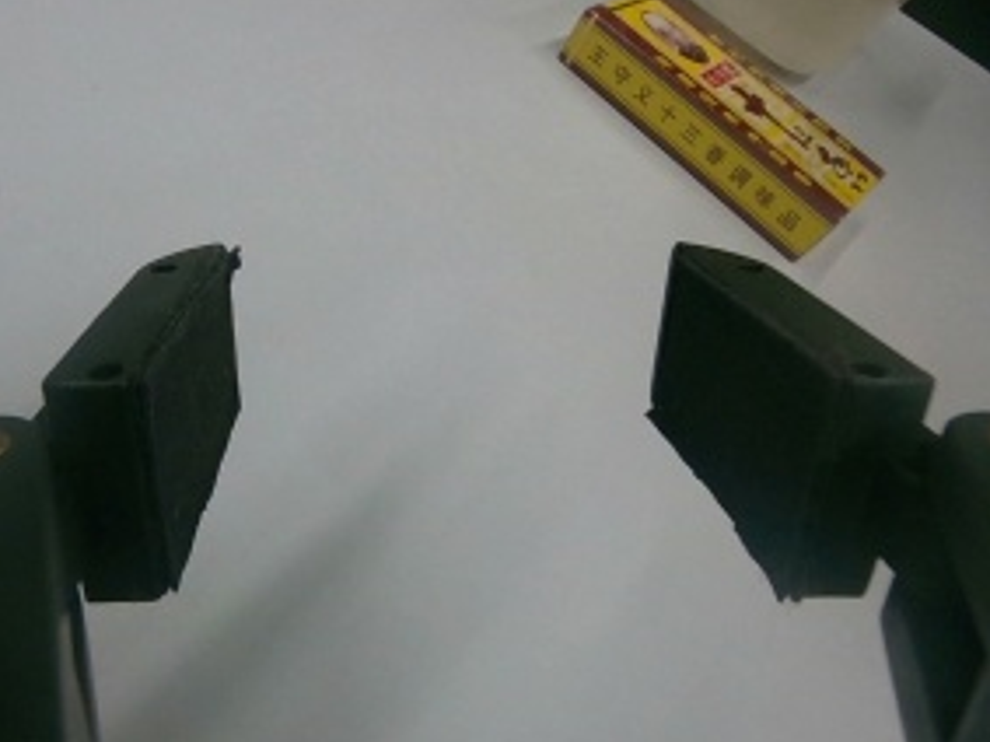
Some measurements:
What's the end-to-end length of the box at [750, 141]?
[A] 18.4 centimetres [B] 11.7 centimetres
B
